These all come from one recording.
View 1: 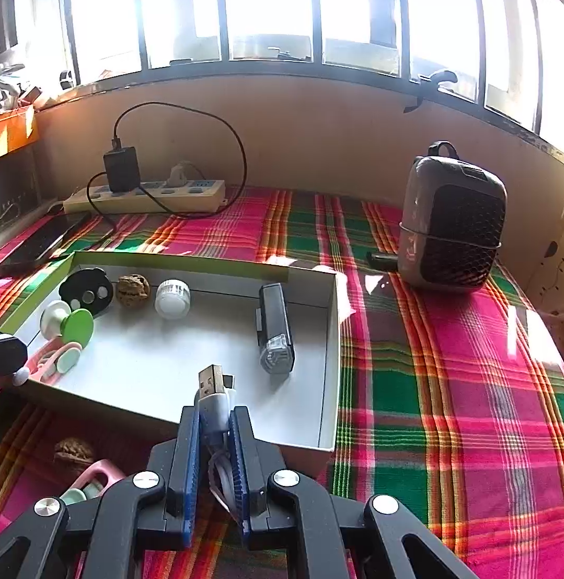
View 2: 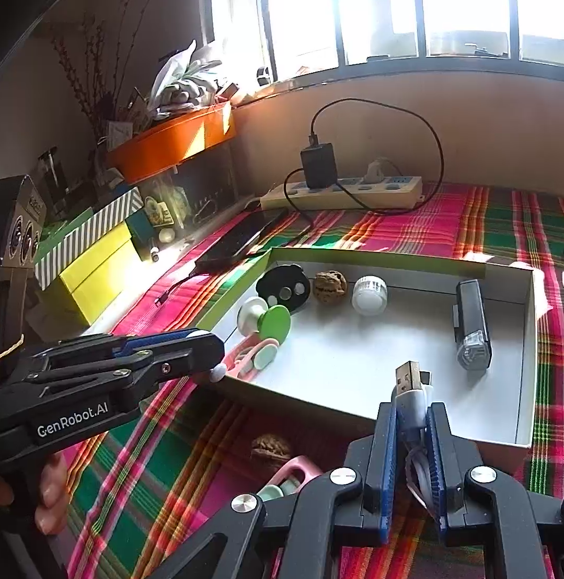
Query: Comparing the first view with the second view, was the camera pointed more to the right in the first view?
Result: yes
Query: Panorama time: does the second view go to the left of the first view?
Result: yes
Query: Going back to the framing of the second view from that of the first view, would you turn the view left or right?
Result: left
